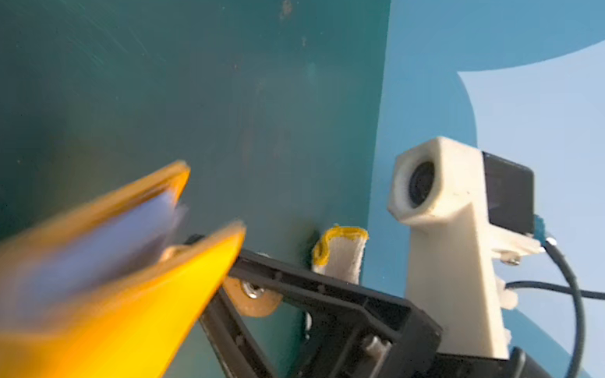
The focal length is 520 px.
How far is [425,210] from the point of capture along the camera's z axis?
227 millimetres

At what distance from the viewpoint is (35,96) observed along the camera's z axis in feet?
0.561

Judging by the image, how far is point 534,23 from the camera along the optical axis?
657 mm

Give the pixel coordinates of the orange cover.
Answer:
[60,359]

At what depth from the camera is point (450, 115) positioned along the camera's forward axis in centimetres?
68.5

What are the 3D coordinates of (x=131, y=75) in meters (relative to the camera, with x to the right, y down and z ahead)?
(-0.077, -0.046, 0.221)

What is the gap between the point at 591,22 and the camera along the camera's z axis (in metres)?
0.640

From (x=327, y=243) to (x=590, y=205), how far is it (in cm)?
32.5

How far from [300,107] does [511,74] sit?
13.63 inches

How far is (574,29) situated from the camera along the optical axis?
2.118 ft

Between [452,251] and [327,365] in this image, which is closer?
[327,365]

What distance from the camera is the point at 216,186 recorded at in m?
0.305

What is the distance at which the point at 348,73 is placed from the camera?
522 mm

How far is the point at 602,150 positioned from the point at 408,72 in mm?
210

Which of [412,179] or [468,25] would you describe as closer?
[412,179]

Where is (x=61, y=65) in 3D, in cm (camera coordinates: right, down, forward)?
(-9.1, -4.3, 18.1)

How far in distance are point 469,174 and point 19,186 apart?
171 millimetres

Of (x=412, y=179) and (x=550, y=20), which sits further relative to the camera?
(x=550, y=20)
